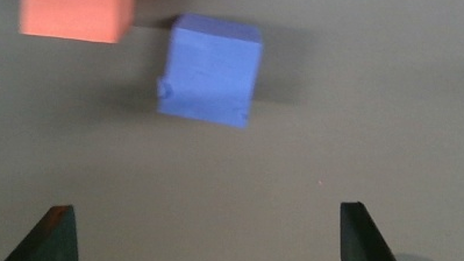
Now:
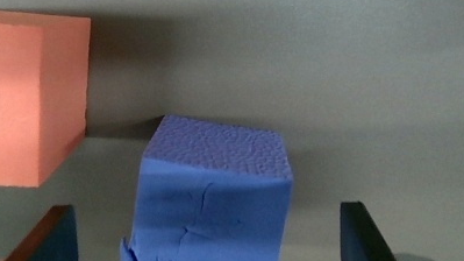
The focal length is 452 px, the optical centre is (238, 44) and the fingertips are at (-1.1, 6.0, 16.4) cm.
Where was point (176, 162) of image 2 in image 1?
[195, 31]
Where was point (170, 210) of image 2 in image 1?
[190, 60]
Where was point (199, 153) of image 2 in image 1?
[208, 30]
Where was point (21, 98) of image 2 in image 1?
out of view
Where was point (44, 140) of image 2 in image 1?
[116, 16]
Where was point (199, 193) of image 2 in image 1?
[208, 50]
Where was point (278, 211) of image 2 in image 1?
[253, 62]
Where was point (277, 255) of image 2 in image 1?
[251, 90]
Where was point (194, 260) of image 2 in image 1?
[203, 89]
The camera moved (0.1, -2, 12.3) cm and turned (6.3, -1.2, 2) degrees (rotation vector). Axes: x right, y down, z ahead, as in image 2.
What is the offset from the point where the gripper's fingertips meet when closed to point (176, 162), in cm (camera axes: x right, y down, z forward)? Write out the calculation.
In image 1: (195, 31)
Lens distortion: small
Corrected for the turn = (195, 31) rotated by (-6.3, 1.2, -2) degrees = (205, 82)
Shift in y = 82 − 162 = -80 px
Pixels from centre = 82 − 44 = 38 px
Depth = (focal length × move down − pixels from centre × move ahead) ÷ shift = (452 × (-2) − 38 × 12.3) ÷ (-80) = (-904 − 467.4) ÷ (-80) = -1371.4 ÷ (-80) = 17.1 cm
Right of the camera = (x − centre x) × depth ÷ focal length = (176 − 238) × 17.1 ÷ 452 = -2.3 cm
Down from the camera = (y − centre y) × depth ÷ focal length = (162 − 44) × 17.1 ÷ 452 = 4.5 cm
From the fingertips = (right, down, depth) − fingertips = (-2.3, 4.5, 17.1) − (-1.1, 6.0, 16.4) = (-1.2, -1.5, 0.7) cm
Between the fingers? maybe
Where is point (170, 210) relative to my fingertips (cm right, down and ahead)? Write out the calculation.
In image 1: (190, 60)
Lens distortion: small
Corrected for the turn = (190, 60) rotated by (-6.3, 1.2, -2) degrees = (201, 112)
Shift in y = 112 − 210 = -98 px
Pixels from centre = 112 − 44 = 68 px
Depth = (focal length × move down − pixels from centre × move ahead) ÷ shift = (452 × (-2) − 68 × 12.3) ÷ (-98) = (-904 − 836.4) ÷ (-98) = -1740.4 ÷ (-98) = 17.8 cm
Right of the camera = (x − centre x) × depth ÷ focal length = (170 − 238) × 17.8 ÷ 452 = -2.7 cm
Down from the camera = (y − centre y) × depth ÷ focal length = (210 − 44) × 17.8 ÷ 452 = 6.5 cm
From the fingertips = (right, down, depth) − fingertips = (-2.7, 6.5, 17.8) − (-1.1, 6.0, 16.4) = (-1.6, 0.5, 1.4) cm
Between the fingers? maybe
